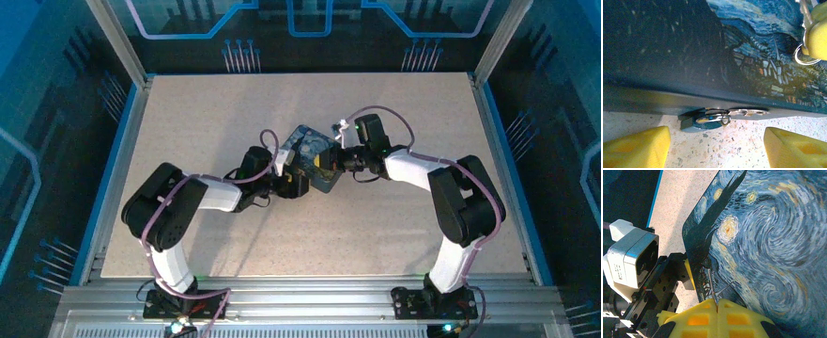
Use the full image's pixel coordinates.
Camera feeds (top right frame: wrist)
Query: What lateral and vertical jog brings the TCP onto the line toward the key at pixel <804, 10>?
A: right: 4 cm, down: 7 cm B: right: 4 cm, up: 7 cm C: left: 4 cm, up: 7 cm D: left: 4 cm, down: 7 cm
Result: B: right: 4 cm, up: 7 cm
